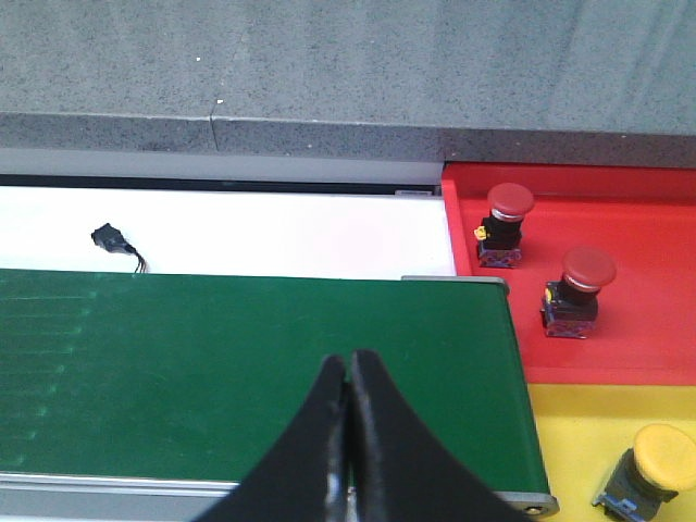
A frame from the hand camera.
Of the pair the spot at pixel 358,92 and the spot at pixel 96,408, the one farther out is the spot at pixel 358,92.
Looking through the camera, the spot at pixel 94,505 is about 32 cm away.
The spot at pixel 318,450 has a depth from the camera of 8 cm.
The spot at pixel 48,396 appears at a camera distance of 33 cm.
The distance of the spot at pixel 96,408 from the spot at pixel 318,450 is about 30 cm.
